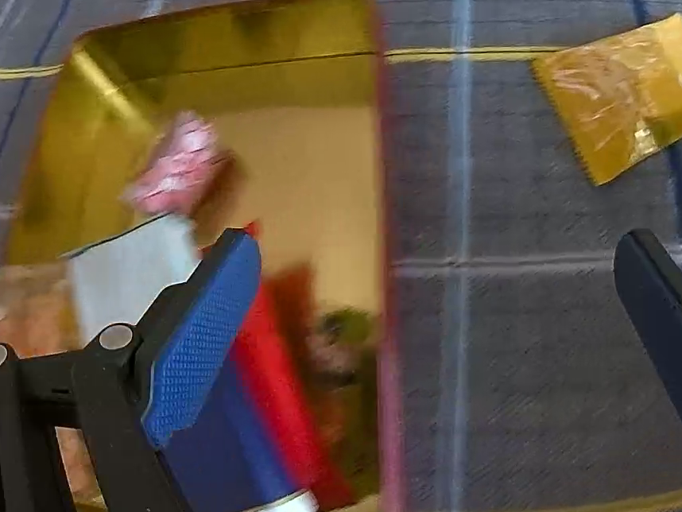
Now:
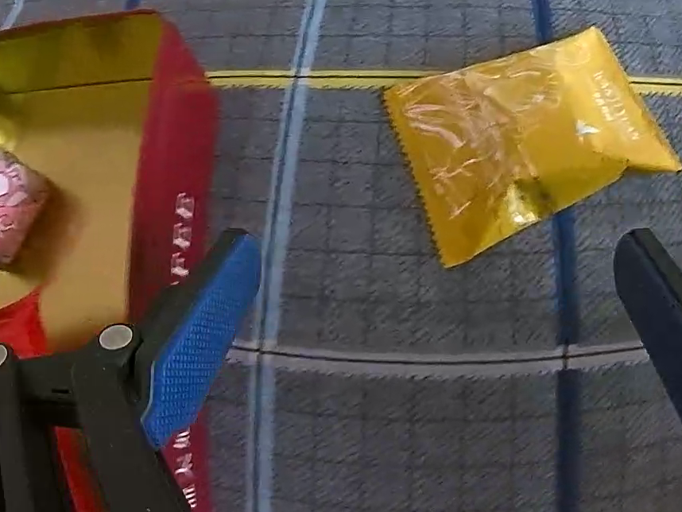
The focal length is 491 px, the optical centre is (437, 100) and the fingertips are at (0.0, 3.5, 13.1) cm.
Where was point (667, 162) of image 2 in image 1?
out of view
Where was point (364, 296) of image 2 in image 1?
[536, 212]
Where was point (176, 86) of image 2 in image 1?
[384, 52]
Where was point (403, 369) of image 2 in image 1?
[572, 266]
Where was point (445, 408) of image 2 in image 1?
[605, 295]
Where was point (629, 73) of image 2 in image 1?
out of view
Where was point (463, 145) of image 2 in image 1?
[599, 96]
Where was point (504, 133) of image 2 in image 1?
[630, 85]
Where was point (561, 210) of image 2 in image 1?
[674, 142]
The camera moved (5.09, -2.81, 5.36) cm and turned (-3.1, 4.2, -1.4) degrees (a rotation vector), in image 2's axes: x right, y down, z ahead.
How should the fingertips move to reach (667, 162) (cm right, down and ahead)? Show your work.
Same point in image 1: out of view, so can't triangulate
Depth ≈ 16.6 cm
Right of the camera ≈ 8.5 cm
Down from the camera ≈ 2.3 cm
From the fingertips = (right, down, depth) − fingertips = (8.5, 2.3, 16.6) − (0.0, 3.5, 13.1) = (8.5, -1.2, 3.5) cm
Between the fingers? no
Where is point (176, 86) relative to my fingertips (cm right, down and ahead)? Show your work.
Same point in image 1: (384, 52)
Lens distortion: too large to triangulate
Depth ≈ 15.0 cm
Right of the camera ≈ -8.9 cm
Down from the camera ≈ -0.5 cm
From the fingertips = (right, down, depth) − fingertips = (-8.9, -0.5, 15.0) − (0.0, 3.5, 13.1) = (-8.9, -4.0, 1.9) cm
Between the fingers? no
